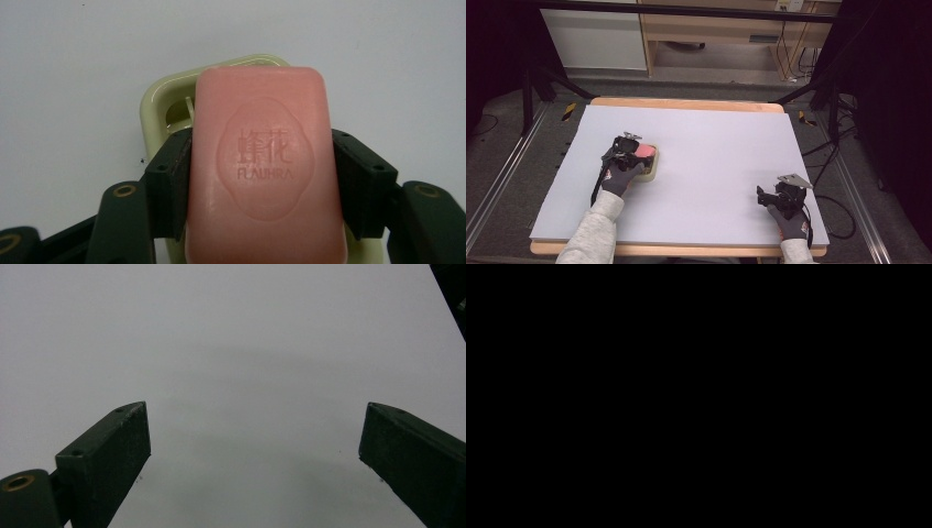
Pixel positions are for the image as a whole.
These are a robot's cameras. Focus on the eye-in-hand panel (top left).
- point-to-point distance the pink soap bar at column 266, row 165–the pale yellow-green soap dish at column 165, row 96: 3.0 inches
- range the spot at column 342, row 30 to the spot at column 443, row 21: 3.3 inches
- the pale yellow-green soap dish at column 165, row 96 depth value: 4.8 inches
- the pink soap bar at column 266, row 165 distance from lens: 2.7 inches
- the spot at column 270, row 195 depth (from camera): 2.7 inches
- proximity winner the spot at column 412, row 79 vs the spot at column 282, row 156: The spot at column 282, row 156
- deeper of the spot at column 268, row 242 and the spot at column 270, row 24: The spot at column 270, row 24
- range to the spot at column 443, row 21: 7.5 inches
